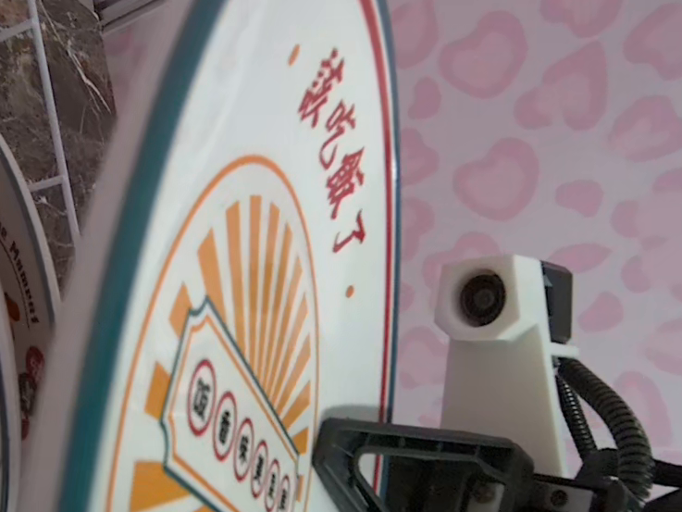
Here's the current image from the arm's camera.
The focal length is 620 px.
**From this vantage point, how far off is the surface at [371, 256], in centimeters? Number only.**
22.1

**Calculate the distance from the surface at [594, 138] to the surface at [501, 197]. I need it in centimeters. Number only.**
8.6

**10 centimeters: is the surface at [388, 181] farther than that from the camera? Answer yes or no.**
yes

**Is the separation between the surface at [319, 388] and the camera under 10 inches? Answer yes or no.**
yes

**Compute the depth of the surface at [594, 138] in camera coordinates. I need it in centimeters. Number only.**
67.7

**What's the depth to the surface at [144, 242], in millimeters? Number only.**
63

